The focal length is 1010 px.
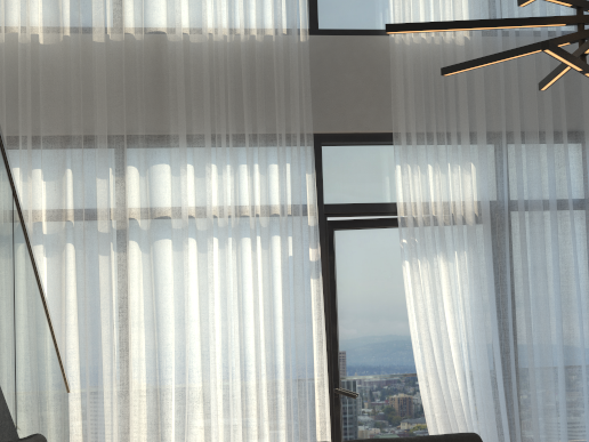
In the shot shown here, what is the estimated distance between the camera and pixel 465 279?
598 cm

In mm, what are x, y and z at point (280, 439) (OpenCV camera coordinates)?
(-84, 1296, 6002)

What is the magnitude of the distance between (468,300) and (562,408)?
0.88 meters

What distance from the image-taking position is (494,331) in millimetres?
5966

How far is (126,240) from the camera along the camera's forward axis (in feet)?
19.6

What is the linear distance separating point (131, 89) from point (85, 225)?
86cm

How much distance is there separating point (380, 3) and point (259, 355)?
238 centimetres

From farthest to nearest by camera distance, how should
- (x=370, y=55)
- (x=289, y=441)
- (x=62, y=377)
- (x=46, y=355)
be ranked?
1. (x=370, y=55)
2. (x=289, y=441)
3. (x=62, y=377)
4. (x=46, y=355)

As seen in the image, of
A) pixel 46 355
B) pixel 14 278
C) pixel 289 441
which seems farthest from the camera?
pixel 289 441

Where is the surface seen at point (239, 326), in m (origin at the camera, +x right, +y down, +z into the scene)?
(-0.32, 0.61, 5.94)

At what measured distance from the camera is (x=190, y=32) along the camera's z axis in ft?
20.1

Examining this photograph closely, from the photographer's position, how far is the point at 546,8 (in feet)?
20.6

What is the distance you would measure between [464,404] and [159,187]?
7.26 ft

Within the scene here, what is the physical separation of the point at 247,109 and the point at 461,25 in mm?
3083

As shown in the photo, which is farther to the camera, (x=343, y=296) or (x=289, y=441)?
(x=343, y=296)

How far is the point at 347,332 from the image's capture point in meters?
6.43

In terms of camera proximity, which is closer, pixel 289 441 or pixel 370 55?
pixel 289 441

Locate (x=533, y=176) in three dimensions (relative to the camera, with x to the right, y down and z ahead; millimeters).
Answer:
(1466, -275, 6122)

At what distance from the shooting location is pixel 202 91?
607 cm

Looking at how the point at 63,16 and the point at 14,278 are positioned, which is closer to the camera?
the point at 14,278

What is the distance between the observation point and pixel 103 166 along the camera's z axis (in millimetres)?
5972

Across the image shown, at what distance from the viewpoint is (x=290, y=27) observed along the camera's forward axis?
6155 mm

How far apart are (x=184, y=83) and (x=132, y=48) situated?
39 centimetres
